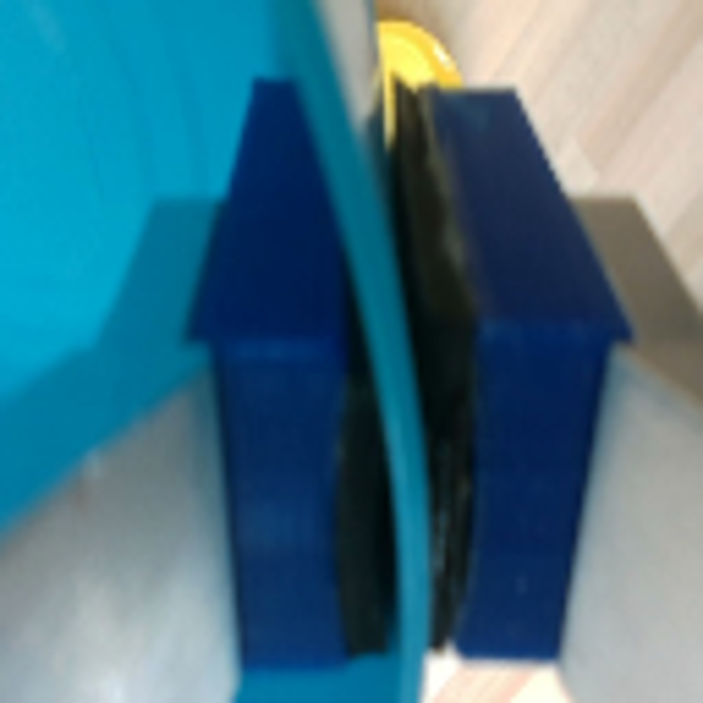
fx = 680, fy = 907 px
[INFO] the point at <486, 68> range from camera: 48.6 centimeters.
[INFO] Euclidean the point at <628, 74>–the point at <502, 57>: 9.3 centimeters.
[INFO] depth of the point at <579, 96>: 49.6 centimeters.
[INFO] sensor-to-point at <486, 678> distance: 68.9 centimeters.
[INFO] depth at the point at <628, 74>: 49.2 centimeters.
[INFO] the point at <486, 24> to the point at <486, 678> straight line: 47.1 centimeters.
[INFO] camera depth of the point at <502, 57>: 48.4 centimeters.
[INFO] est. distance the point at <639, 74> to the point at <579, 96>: 4.3 centimeters.
